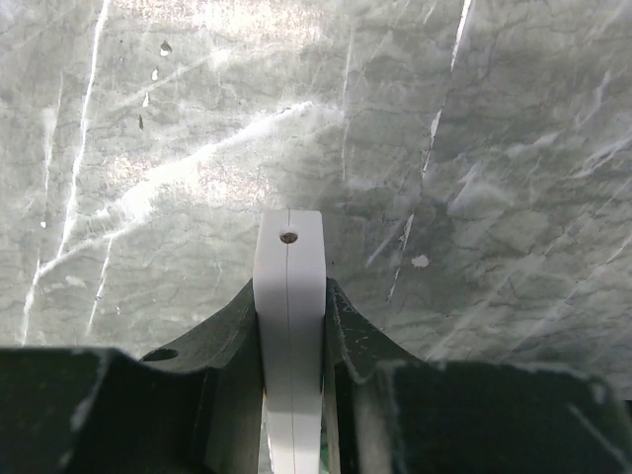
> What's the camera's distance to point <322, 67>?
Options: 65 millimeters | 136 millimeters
136 millimeters
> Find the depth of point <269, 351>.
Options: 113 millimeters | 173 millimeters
113 millimeters
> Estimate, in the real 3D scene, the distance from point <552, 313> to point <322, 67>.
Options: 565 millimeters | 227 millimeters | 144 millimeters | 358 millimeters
144 millimeters
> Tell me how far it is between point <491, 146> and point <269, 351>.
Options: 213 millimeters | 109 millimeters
109 millimeters
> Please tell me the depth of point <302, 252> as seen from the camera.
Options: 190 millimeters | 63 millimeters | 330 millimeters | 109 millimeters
109 millimeters
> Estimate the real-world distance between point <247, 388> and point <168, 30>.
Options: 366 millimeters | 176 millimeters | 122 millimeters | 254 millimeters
122 millimeters
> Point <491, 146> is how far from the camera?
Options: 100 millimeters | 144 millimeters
144 millimeters
